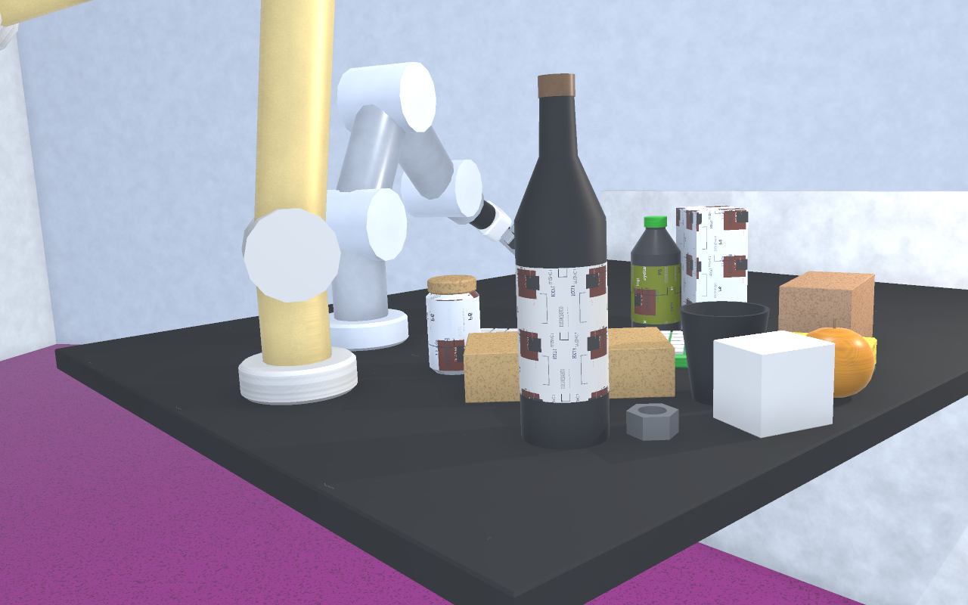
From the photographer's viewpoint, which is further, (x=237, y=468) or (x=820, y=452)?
(x=237, y=468)

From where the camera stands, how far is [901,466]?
146.3cm

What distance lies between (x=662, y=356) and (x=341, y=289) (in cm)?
46.1

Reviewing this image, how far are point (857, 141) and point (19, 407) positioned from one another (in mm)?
3310

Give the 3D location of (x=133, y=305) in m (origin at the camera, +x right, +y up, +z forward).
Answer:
(-1.719, -0.013, 4.109)

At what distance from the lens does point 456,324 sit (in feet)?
3.033

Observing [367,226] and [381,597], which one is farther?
[381,597]

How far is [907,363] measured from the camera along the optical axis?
2.987ft

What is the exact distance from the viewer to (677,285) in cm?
109.6

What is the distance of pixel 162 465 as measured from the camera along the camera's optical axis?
2.436 m

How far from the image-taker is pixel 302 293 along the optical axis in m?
0.840

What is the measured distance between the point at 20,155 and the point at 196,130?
0.921 m

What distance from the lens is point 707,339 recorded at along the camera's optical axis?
77.1cm

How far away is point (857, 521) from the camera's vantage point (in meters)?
1.539

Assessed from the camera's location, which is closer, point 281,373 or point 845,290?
point 281,373

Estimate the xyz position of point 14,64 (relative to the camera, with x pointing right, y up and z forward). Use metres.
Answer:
(-2.237, 1.134, 3.994)

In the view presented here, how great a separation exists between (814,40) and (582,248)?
2.936m
